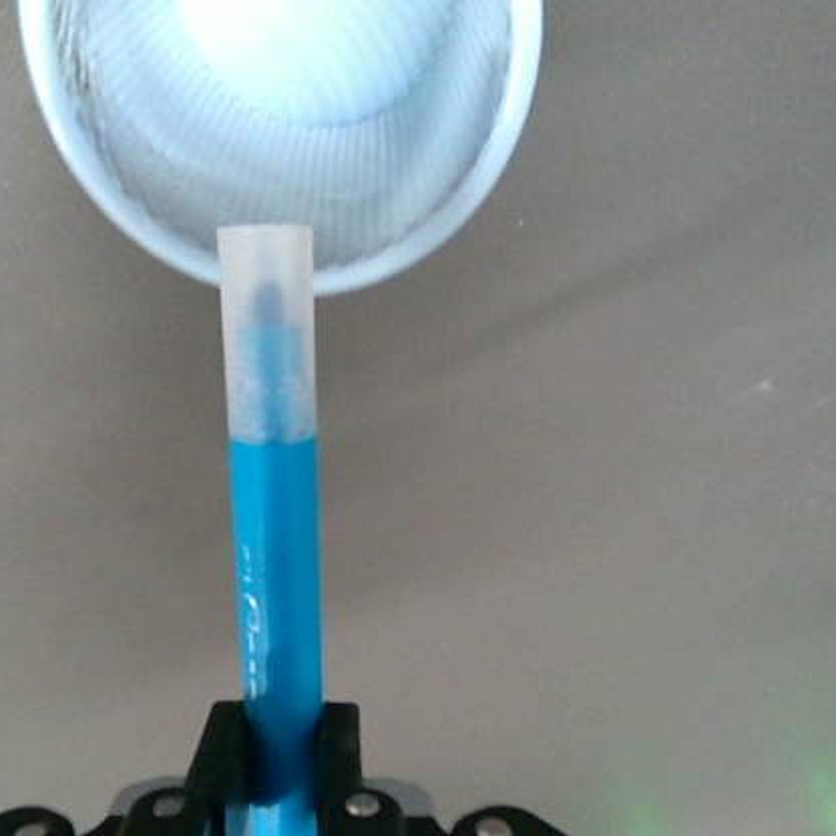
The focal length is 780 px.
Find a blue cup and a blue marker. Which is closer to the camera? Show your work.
Blue cup: pixel (284, 121), depth ≈ 22.6 cm
Blue marker: pixel (274, 583), depth ≈ 13.9 cm
Compare the depths: 13.9 < 22.6
Answer: blue marker
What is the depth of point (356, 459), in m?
0.320
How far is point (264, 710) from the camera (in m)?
0.148
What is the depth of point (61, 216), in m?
0.258
